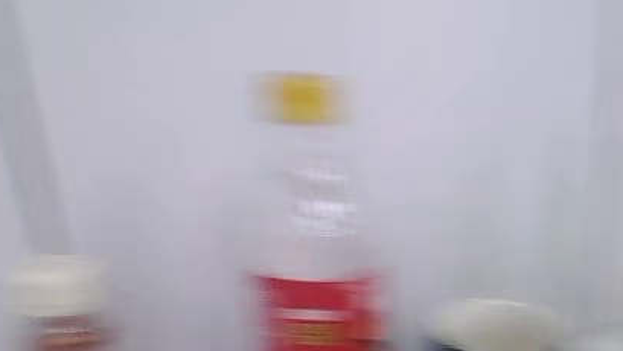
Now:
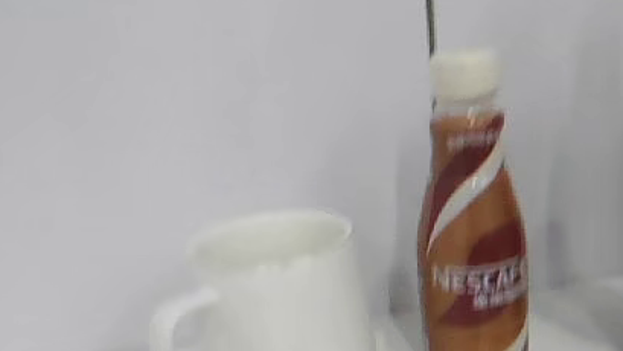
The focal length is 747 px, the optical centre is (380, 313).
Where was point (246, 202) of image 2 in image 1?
out of view
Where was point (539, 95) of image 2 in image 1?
[176, 260]
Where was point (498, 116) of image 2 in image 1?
[102, 330]
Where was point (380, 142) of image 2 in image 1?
out of view
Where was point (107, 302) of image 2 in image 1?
out of view
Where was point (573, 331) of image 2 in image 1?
out of view
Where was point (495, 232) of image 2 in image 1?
out of view
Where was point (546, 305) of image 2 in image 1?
out of view
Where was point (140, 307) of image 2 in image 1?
out of view
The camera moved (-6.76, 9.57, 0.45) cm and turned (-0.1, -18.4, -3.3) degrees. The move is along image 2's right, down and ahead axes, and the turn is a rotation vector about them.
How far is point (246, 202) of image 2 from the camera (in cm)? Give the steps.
In image 1: out of view, so can't triangulate
Estimated depth ≈ 44.0 cm
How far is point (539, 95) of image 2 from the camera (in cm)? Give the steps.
In image 1: (176, 260)
Lens distortion: small
Corrected for the turn = (176, 260) rotated by (0.1, 18.4, 3.3) degrees = (424, 256)
Disparity in y = 256 - 95 = 161 px
Pixels from centre = 256 - 313 = -57 px
Depth = (focal length * move down - pixels from centre * move ahead) / disparity = (747 * 9.57 - (-57) * 0.45) / 161 = (7148.79 - (-25.65)) / 161 = 7174.44 / 161 = 44.6 cm
